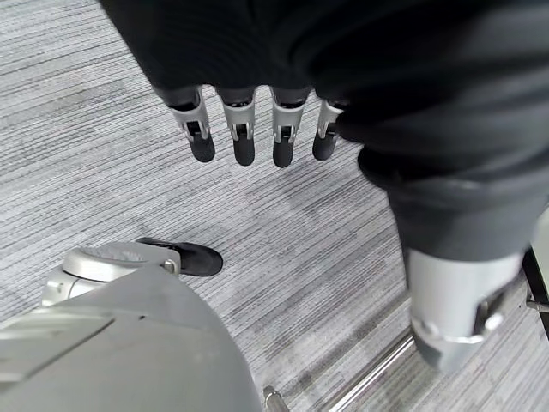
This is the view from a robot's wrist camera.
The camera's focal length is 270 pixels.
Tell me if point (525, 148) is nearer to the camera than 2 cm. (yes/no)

No

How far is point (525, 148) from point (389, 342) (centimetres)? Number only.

88.8

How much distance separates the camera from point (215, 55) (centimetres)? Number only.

6.3

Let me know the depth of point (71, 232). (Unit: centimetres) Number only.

52.2

